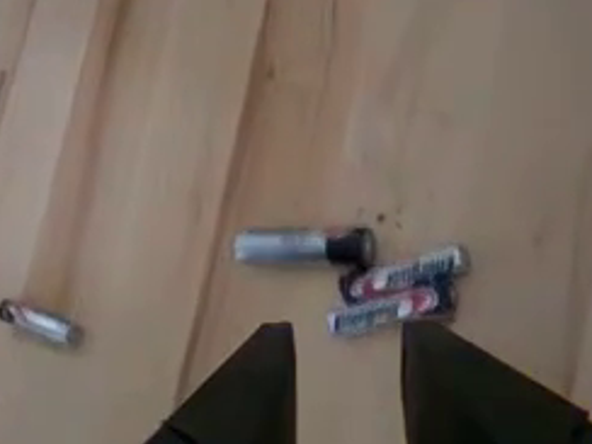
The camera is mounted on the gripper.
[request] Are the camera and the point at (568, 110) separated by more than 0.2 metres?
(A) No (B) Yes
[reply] (B)
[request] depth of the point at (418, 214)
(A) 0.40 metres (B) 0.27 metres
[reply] (B)
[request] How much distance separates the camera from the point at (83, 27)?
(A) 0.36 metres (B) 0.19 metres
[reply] (A)
